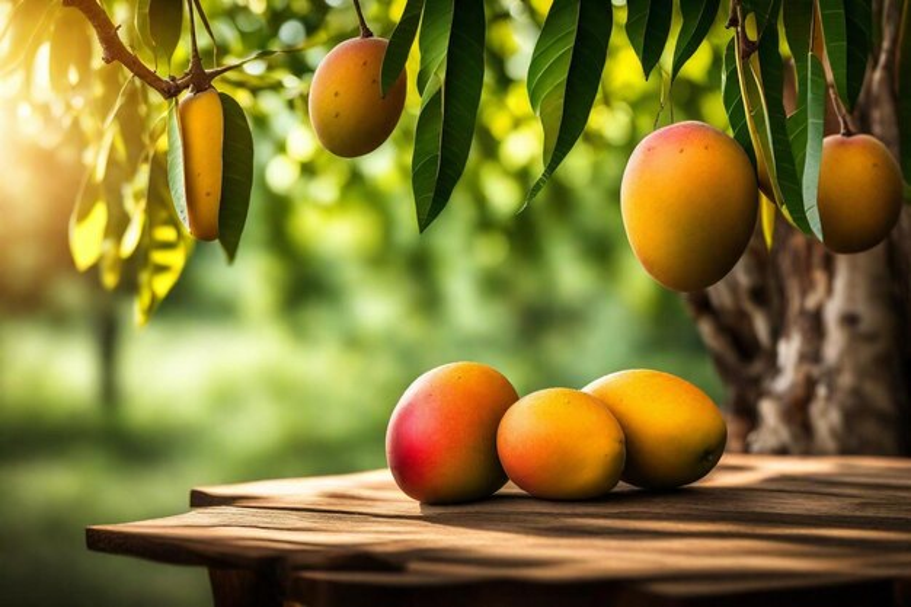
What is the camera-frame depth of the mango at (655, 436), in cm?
128.6
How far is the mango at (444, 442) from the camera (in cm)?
127.1
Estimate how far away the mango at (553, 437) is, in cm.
124.5
